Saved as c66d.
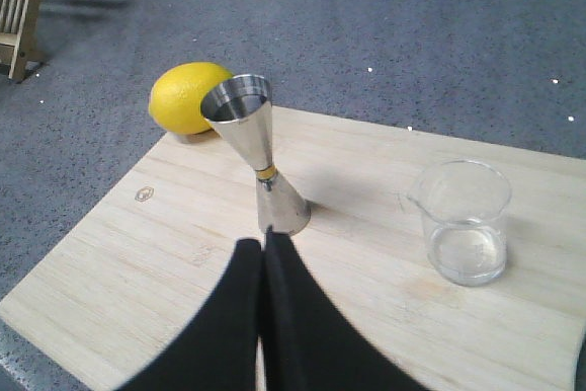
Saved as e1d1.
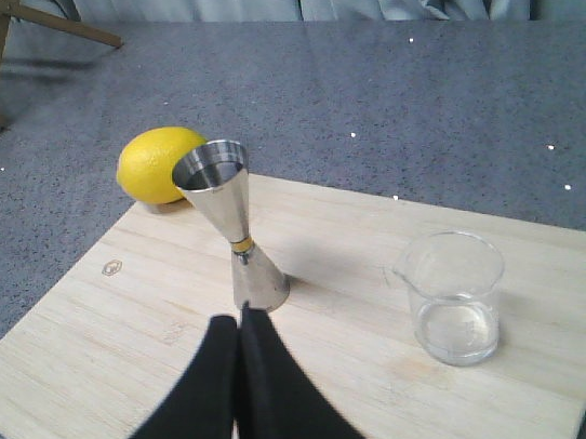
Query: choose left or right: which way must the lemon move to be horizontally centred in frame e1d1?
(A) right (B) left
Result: A
